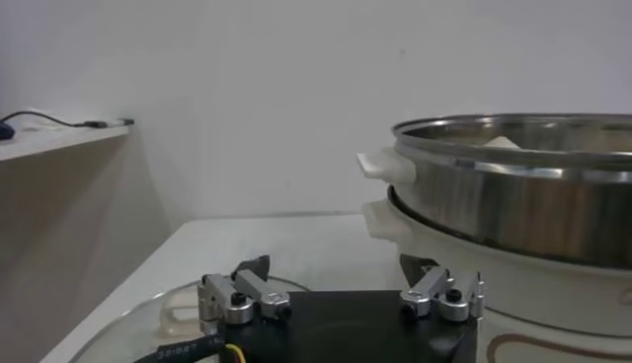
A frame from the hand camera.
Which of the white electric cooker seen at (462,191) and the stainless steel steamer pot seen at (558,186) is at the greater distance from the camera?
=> The white electric cooker
